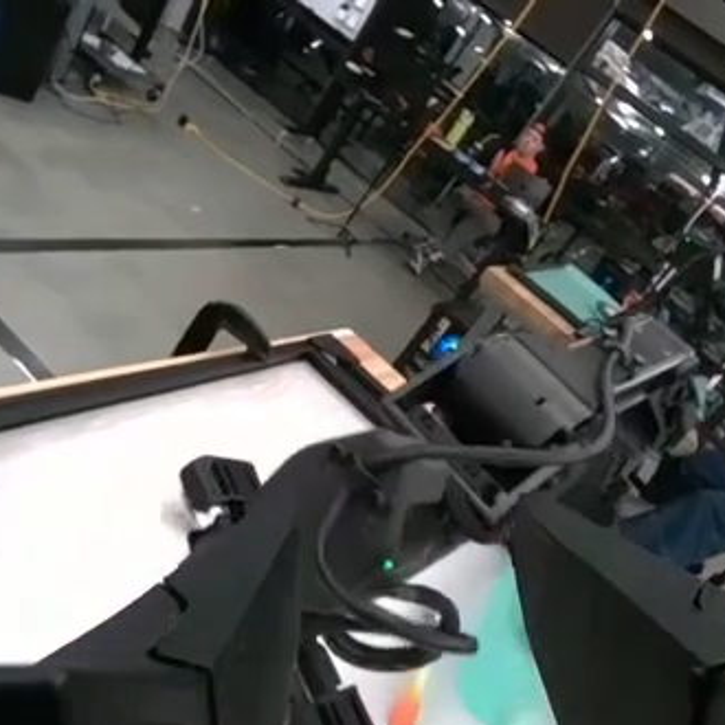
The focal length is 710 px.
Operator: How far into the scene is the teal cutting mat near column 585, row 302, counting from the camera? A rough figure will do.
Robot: approx. 252 centimeters
